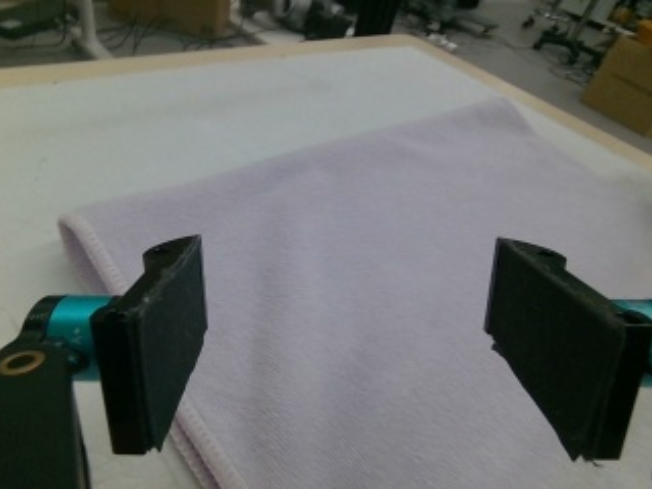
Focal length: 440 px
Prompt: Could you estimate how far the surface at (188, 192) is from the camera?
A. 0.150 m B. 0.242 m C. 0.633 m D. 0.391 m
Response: B. 0.242 m

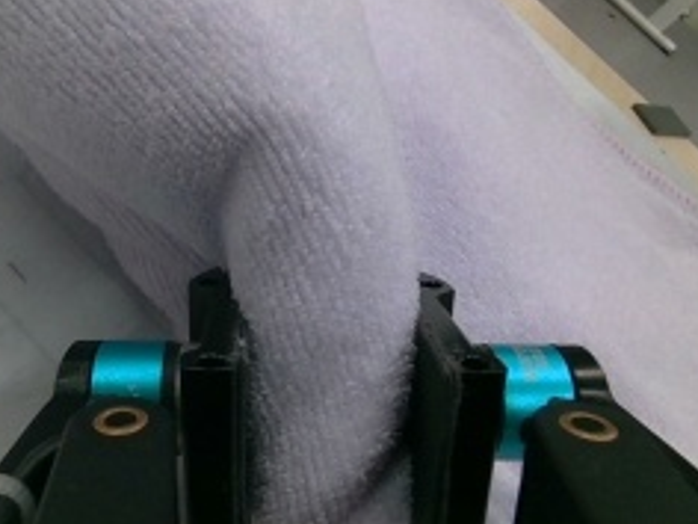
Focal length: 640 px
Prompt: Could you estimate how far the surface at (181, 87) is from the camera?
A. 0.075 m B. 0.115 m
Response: A. 0.075 m

